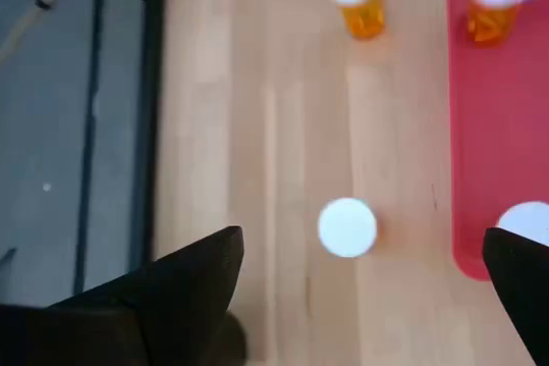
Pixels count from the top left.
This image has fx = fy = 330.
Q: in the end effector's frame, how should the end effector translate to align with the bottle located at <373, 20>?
Right 3.8 cm; up 9.8 cm

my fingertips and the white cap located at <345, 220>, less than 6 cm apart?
No

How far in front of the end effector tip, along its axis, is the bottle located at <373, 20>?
25.7 cm

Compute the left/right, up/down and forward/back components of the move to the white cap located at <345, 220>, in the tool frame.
Right 0.7 cm; down 5.4 cm; forward 13.0 cm

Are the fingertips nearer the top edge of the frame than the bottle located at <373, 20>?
No

